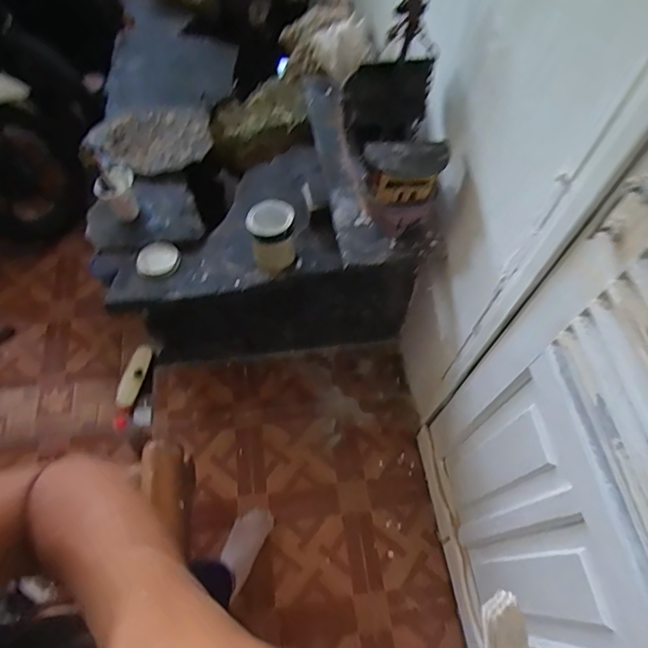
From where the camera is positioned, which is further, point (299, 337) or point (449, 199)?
point (299, 337)

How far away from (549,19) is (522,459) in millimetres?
717

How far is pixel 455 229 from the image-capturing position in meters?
1.07

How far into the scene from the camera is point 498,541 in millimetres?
1029

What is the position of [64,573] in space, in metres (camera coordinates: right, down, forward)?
(-0.139, 0.133, 0.255)

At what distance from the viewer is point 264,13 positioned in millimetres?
1770

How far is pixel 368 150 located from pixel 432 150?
0.417 ft

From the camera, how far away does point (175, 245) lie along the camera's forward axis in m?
1.26

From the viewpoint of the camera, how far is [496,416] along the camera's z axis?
3.260 ft

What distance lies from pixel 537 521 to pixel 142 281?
102.1 cm

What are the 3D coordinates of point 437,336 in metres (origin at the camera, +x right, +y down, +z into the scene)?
(0.302, 0.033, 1.269)

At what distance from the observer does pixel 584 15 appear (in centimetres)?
60.4

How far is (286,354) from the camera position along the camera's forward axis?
162.9cm

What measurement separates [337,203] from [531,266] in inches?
21.96

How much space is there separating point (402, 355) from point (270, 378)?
0.47m

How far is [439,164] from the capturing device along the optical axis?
942 millimetres

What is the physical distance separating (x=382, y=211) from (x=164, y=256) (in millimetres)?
577

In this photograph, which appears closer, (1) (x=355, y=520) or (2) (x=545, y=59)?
(2) (x=545, y=59)

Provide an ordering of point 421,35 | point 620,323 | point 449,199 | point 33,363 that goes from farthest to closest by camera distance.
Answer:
point 33,363, point 449,199, point 421,35, point 620,323

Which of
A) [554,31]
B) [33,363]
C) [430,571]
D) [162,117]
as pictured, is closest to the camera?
[554,31]

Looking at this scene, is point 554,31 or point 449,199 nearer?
point 554,31

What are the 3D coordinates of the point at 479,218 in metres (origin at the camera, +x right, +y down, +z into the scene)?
(0.316, -0.215, 0.971)

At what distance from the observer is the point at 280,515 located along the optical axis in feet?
4.67
